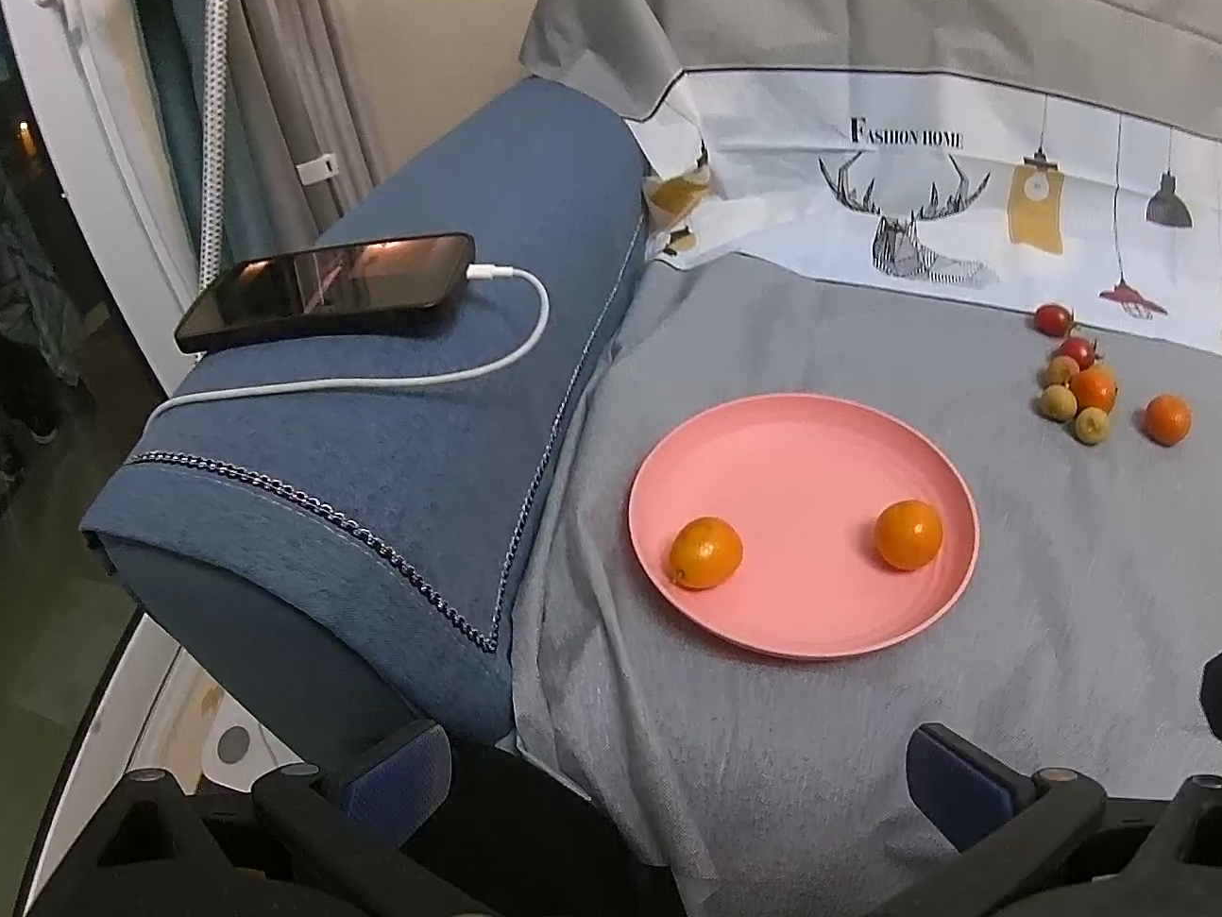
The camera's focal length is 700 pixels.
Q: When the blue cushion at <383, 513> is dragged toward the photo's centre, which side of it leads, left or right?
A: Right.
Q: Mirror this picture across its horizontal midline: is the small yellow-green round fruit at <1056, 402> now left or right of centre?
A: Right.
